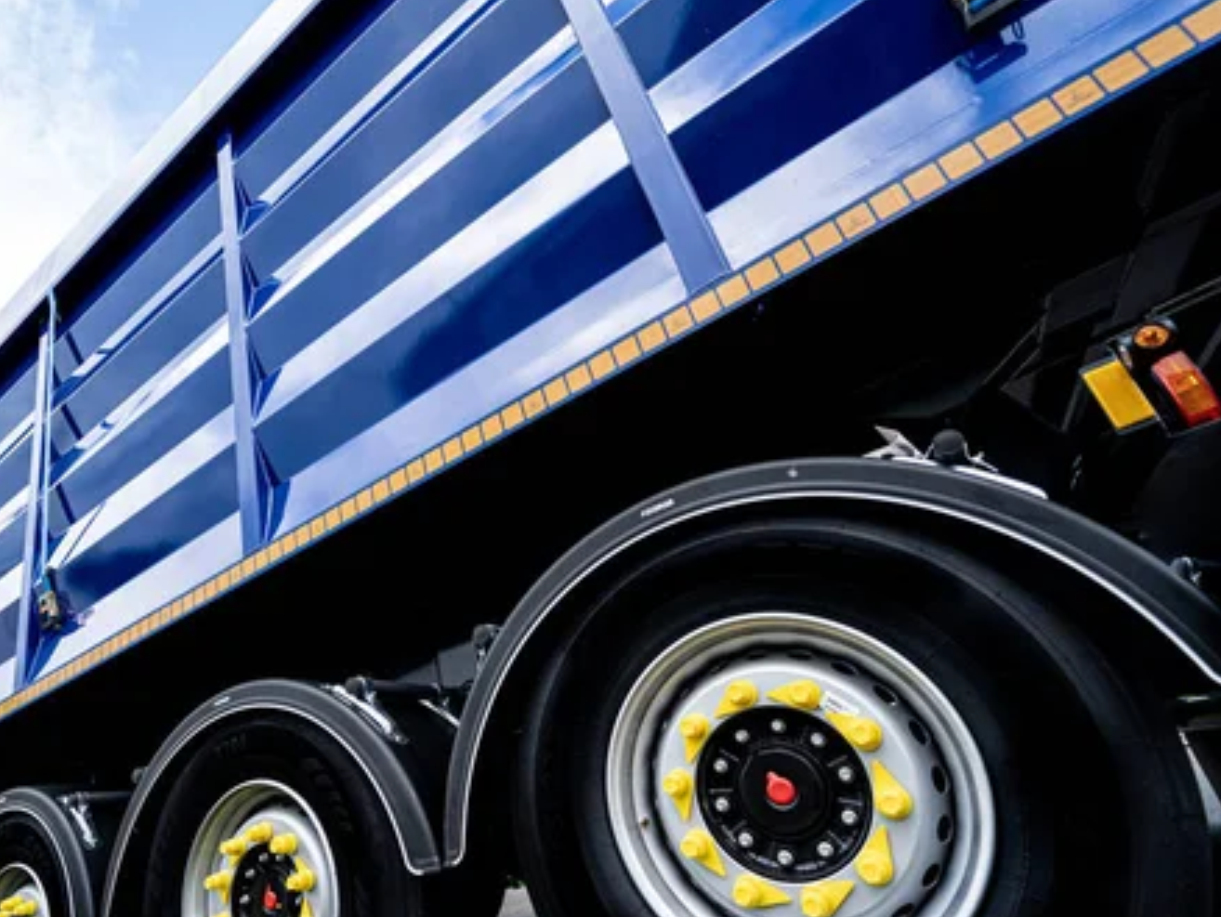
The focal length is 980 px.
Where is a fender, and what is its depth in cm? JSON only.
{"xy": [862, 500], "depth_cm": 155.3}
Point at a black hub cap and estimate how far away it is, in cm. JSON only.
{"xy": [784, 792], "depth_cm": 159.0}
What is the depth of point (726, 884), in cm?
160.9
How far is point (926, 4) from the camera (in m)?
1.657
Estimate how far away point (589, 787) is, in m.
1.730
